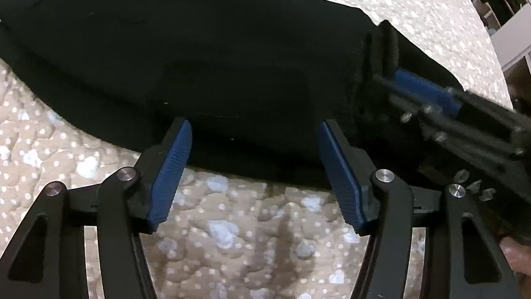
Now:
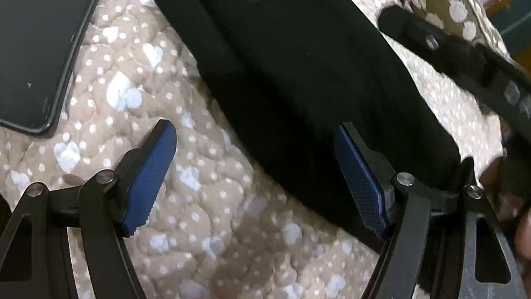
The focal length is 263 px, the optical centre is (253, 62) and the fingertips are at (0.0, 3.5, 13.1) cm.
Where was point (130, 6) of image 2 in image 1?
out of view
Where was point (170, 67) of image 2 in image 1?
[3, 84]
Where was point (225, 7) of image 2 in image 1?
[14, 20]
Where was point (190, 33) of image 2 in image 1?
[3, 53]
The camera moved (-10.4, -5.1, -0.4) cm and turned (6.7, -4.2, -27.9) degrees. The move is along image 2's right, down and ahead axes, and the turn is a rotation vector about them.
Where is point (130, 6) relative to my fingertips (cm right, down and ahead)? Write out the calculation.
Match in image 1: out of view, so can't triangulate
Depth ≈ 13.2 cm
Right of the camera ≈ -6.8 cm
Down from the camera ≈ -3.1 cm
From the fingertips = (right, down, depth) - fingertips = (-6.8, -3.1, 13.2) - (0.0, 3.5, 13.1) = (-6.8, -6.6, 0.1) cm
Between the fingers? no
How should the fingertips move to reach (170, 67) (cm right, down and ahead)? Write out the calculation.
Match in image 1: (3, 84)
Lens distortion: too large to triangulate
Depth ≈ 13.1 cm
Right of the camera ≈ -4.3 cm
Down from the camera ≈ 0.3 cm
From the fingertips = (right, down, depth) - fingertips = (-4.3, 0.3, 13.1) - (0.0, 3.5, 13.1) = (-4.3, -3.2, 0.0) cm
Between the fingers? no
